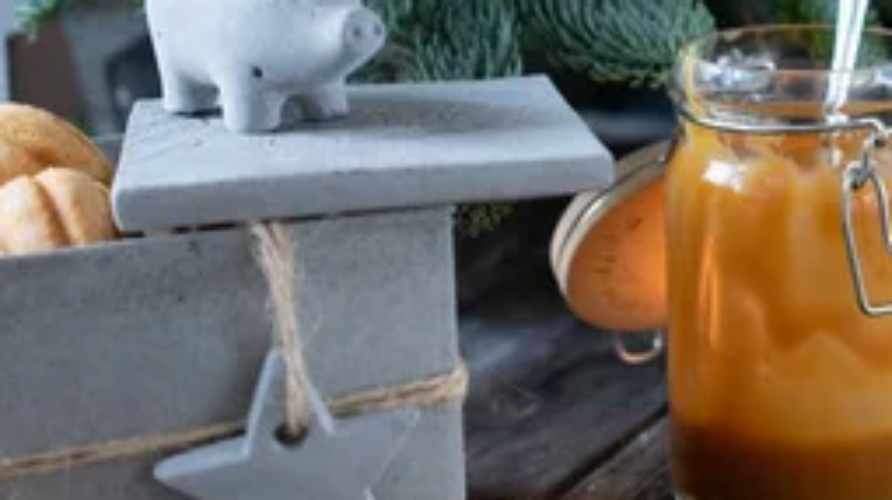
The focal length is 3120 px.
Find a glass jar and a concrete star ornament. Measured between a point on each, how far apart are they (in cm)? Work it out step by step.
Glass jar: pixel (809, 281), depth ~ 59.0 cm
Concrete star ornament: pixel (295, 487), depth ~ 53.9 cm
Difference across the image ~ 9.7 cm
Depth difference = 59.0 - 53.9 = 5.1 cm
Total distance = sqrt(difference across the image**2 + depth difference**2) = sqrt(9.7**2 + 5.1**2) = 11.0 cm
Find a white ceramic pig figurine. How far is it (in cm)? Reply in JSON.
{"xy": [260, 22], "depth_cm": 54.2}
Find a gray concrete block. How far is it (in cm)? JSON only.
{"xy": [362, 155], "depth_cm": 53.7}
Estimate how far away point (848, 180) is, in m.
0.584
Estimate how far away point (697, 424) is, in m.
0.612
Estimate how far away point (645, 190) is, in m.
0.644
